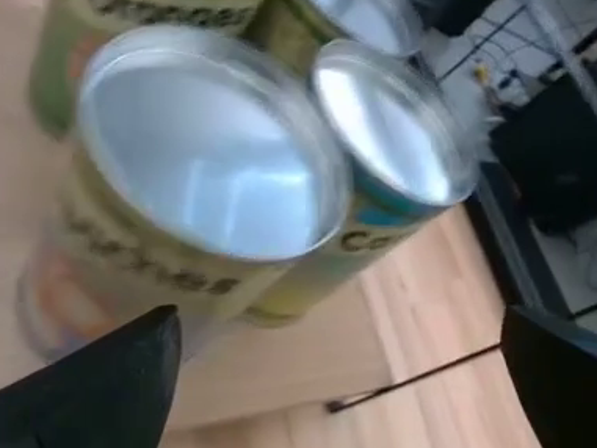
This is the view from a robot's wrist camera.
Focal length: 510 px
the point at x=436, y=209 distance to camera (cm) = 16.1
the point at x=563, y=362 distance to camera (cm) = 8.5
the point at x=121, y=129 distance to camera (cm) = 10.9
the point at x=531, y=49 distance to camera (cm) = 363.7
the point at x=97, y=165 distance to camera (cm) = 10.2
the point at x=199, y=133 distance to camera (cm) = 12.1
